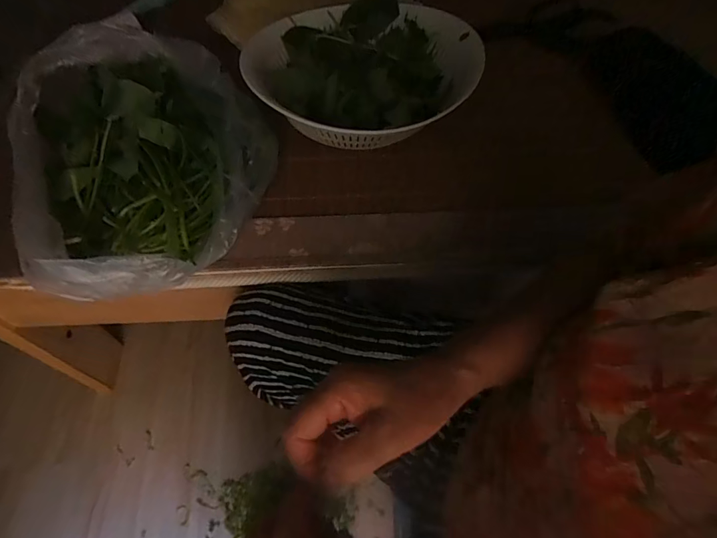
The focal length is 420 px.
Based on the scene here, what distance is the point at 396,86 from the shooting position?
1.613 feet

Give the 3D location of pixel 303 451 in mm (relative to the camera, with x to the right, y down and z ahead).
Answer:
(-34, 112, 259)

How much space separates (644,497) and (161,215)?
422 mm

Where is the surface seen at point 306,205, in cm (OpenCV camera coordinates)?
(-6.1, -7.4, 48.1)

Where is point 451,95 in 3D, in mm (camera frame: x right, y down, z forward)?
(114, -215, 514)

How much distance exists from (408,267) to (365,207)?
86 mm

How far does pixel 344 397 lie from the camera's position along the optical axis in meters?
0.262

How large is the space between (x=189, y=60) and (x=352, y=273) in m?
0.296

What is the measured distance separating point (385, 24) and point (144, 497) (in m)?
0.854

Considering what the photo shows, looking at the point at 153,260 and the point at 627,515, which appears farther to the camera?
the point at 153,260

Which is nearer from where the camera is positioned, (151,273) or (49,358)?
(151,273)

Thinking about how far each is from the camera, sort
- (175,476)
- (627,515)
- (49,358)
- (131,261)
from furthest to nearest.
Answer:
(175,476)
(49,358)
(131,261)
(627,515)

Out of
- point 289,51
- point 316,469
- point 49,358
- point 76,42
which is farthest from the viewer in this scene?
point 49,358

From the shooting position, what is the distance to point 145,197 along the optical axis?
1.333ft

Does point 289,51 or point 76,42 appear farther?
point 289,51

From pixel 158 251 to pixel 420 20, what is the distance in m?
0.419

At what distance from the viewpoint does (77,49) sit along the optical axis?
409mm

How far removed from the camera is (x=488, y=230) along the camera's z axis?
0.465 metres

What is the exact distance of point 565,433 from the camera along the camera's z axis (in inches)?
9.72

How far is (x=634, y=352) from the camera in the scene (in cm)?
24.8

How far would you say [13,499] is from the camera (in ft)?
2.579

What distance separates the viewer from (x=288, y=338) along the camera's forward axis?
430 mm

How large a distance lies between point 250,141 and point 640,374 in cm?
40.7
